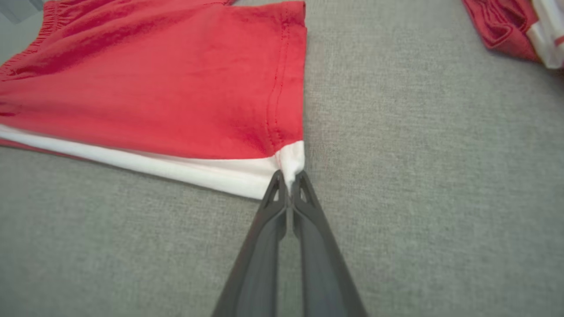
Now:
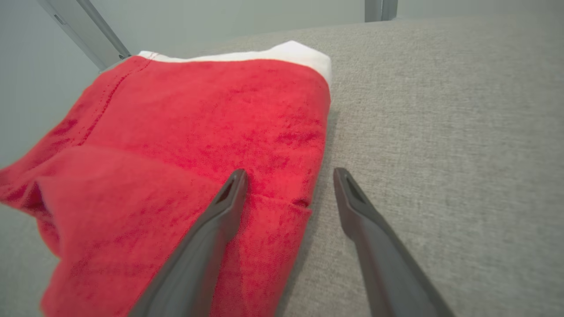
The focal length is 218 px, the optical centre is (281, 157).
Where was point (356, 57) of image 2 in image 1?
out of view
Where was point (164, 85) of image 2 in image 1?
out of view
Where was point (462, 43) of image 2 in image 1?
out of view
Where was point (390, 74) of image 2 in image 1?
out of view
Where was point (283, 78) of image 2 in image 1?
out of view
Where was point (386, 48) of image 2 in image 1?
out of view
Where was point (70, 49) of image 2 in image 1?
out of view
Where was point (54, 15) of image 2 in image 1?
out of view
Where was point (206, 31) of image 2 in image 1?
out of view
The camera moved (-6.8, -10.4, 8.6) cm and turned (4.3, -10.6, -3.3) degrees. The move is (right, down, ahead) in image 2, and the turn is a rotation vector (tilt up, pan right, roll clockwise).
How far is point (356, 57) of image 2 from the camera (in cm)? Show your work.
In image 1: out of view, so can't triangulate
Depth by eye ≈ 18.5 cm
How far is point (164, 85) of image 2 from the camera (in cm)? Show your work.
In image 1: out of view, so can't triangulate
Depth by eye ≈ 15.4 cm
